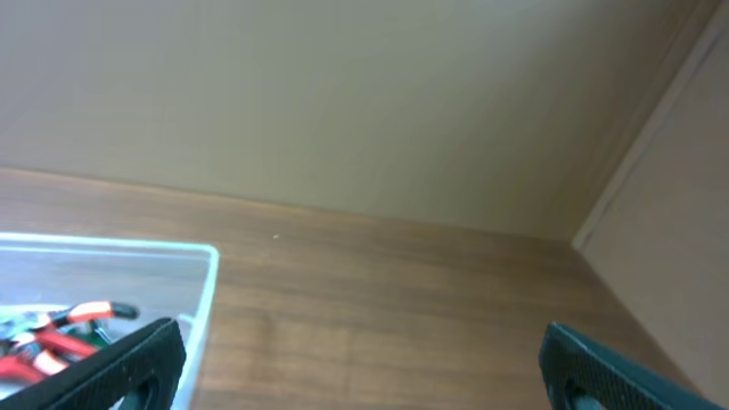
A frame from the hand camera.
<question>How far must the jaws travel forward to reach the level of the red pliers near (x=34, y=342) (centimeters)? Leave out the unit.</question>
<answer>20.2</answer>
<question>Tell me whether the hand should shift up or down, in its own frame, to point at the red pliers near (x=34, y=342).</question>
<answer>down</answer>
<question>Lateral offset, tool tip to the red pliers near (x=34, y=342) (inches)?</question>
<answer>12.9 left</answer>
